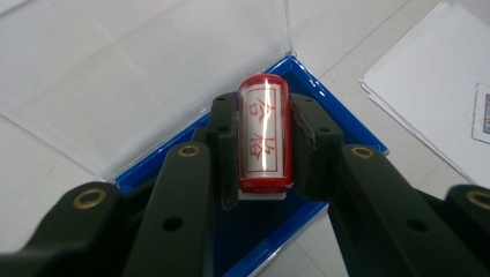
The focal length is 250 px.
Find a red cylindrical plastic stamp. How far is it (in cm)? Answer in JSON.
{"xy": [264, 111], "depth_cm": 10.3}
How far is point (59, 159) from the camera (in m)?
0.157
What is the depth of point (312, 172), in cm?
8.7
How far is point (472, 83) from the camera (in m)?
0.170
